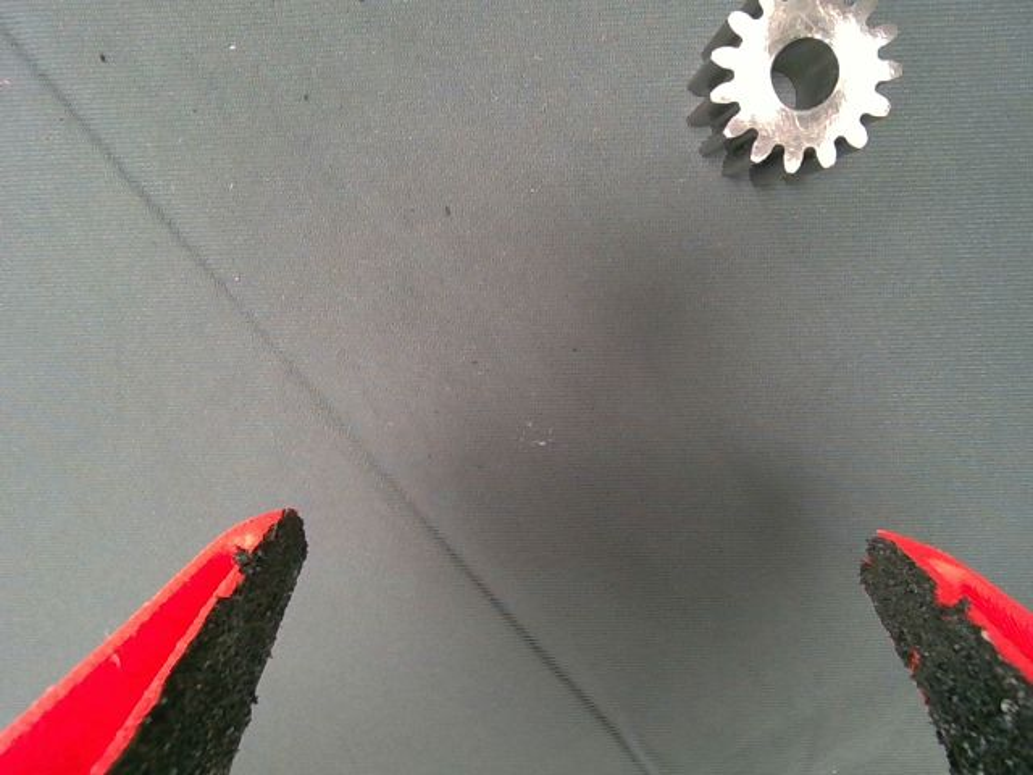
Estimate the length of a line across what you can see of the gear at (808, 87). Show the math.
True span: about 4.2 cm
Edge pixels: (691, 87), (875, 87)
Span in pixels = 875 - 691 = 184 px
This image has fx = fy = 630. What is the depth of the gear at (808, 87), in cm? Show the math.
Depth = focal length * true span / span in pixels = 630 * 4.2 / 184 = 14.4 cm
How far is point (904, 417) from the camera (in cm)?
17.7
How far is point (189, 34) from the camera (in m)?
0.16
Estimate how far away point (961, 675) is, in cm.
7.5
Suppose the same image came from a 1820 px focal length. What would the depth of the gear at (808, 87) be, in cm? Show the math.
Depth = focal length * true span / span in pixels = 1820 * 4.2 / 184 = 41.5 cm
